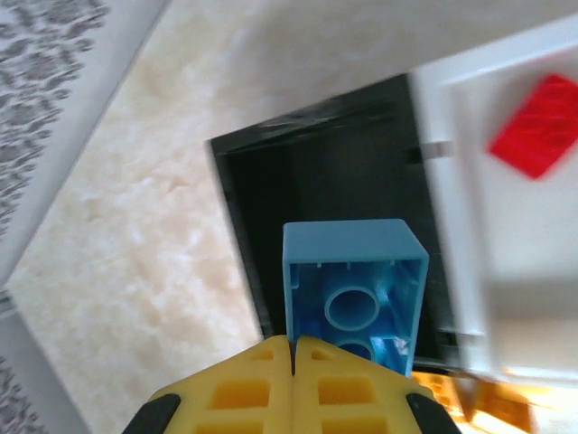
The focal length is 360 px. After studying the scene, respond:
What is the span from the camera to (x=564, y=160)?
0.192 m

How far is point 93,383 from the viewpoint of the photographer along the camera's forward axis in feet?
1.832

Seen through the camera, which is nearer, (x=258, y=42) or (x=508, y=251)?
(x=508, y=251)

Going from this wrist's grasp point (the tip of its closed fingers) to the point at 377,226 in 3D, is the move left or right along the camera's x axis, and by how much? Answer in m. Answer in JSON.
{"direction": "right", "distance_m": 0.024}

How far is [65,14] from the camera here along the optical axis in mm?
261

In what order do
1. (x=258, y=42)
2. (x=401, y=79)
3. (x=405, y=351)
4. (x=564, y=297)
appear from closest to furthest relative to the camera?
1. (x=405, y=351)
2. (x=401, y=79)
3. (x=564, y=297)
4. (x=258, y=42)

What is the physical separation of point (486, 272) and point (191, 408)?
220 millimetres

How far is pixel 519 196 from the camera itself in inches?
8.12

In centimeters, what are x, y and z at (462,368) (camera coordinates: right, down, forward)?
(8.4, 7.1, 17.0)

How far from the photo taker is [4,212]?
0.441m

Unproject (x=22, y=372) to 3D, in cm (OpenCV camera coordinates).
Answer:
(-49.2, 27.8, 64.8)

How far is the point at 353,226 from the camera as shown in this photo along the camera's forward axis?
10.2cm

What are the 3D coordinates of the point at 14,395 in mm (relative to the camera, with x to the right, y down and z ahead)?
(-487, 310, 626)

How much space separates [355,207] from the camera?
0.845 ft

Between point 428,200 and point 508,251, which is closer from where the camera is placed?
point 428,200

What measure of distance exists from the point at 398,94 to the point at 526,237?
12.7 centimetres

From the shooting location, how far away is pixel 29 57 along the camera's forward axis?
0.274 metres

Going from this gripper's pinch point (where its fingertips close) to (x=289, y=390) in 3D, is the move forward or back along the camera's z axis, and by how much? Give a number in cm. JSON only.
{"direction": "back", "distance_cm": 2.8}

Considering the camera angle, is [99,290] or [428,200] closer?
[428,200]

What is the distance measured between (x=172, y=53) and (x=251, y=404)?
30.9 cm

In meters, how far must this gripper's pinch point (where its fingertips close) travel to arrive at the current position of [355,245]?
0.033

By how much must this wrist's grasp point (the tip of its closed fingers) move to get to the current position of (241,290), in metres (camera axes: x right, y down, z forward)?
(-0.046, 0.031, 0.247)

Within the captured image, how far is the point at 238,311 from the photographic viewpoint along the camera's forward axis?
1.147 feet

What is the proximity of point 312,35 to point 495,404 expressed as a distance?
27.1 cm

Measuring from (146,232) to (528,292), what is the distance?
0.350 metres

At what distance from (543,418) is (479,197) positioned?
15.5 centimetres

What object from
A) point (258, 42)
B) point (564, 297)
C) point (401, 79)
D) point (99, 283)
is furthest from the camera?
point (99, 283)
